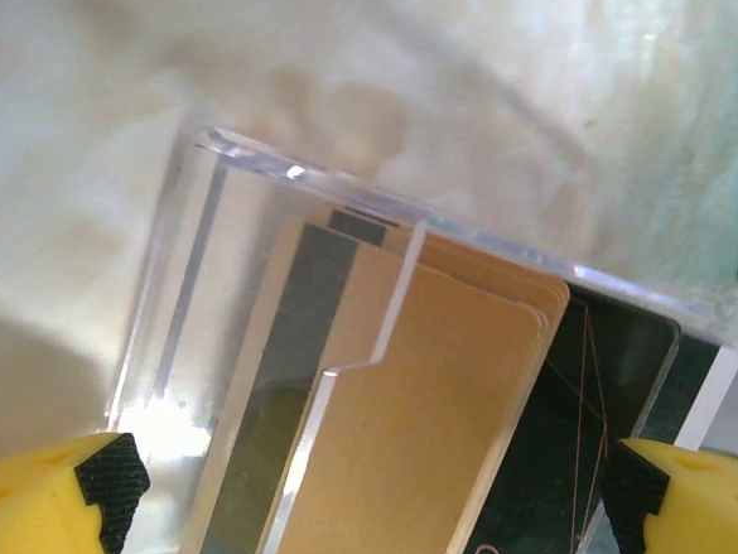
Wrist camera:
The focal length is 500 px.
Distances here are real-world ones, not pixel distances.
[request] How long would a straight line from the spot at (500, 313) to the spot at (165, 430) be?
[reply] Best guess: 3.0 in.
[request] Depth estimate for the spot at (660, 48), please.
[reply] The depth is 7.6 in.
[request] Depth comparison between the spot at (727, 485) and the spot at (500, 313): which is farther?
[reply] The spot at (500, 313), I'd say.
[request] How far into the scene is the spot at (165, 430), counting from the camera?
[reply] 4.3 in, roughly.
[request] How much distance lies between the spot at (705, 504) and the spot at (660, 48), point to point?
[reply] Around 7.4 in, point to point.
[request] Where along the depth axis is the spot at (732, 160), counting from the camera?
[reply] Around 11.7 in.
